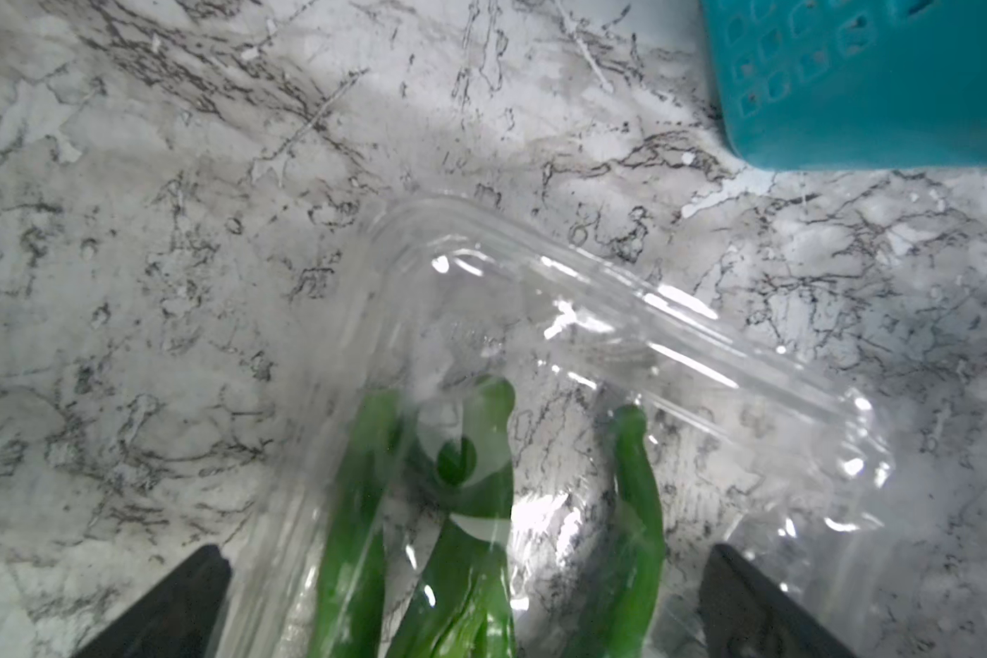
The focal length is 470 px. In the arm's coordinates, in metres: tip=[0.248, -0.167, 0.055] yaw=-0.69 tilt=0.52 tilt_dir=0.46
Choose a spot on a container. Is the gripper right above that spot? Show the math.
Container: at (464, 299)
Going straight down, the gripper lands at: (415, 477)
Offset right in the picture ≈ 0.015 m
Offset up in the picture ≈ 0.050 m
Picture right, in the arm's axes = (cos(yaw), sin(yaw)) = (cos(-0.69), sin(-0.69)) = (0.771, -0.637)
Picture up, in the arm's axes = (-sin(yaw), cos(yaw)) = (0.637, 0.771)
Move = offset right · picture right + offset up · picture up = 0.015 · (0.771, -0.637) + 0.050 · (0.637, 0.771) = (0.043, 0.029) m
Target = tip + move = (0.248, -0.167) + (0.043, 0.029) = (0.291, -0.138) m
Length of the move = √(0.043² + 0.029²) = 0.052 m
Lined up (within 0.02 m)? 0.052 ≥ 0.02, so no
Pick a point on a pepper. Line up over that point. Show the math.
Pepper: at (362, 546)
Going straight down, the gripper lands at: (415, 477)
Offset right in the picture ≈ -0.016 m
Offset up in the picture ≈ -0.011 m
Picture right, in the arm's axes = (cos(yaw), sin(yaw)) = (cos(-0.69), sin(-0.69)) = (0.771, -0.637)
Picture up, in the arm's axes = (-sin(yaw), cos(yaw)) = (0.637, 0.771)
Move = offset right · picture right + offset up · picture up = -0.016 · (0.771, -0.637) + (-0.011) · (0.637, 0.771) = (-0.019, 0.002) m
Target = tip + move = (0.248, -0.167) + (-0.019, 0.002) = (0.229, -0.165) m
Length of the move = √((-0.019)² + 0.002²) = 0.019 m
Already lined up (within 0.02 m)? 0.019 < 0.02, so yes
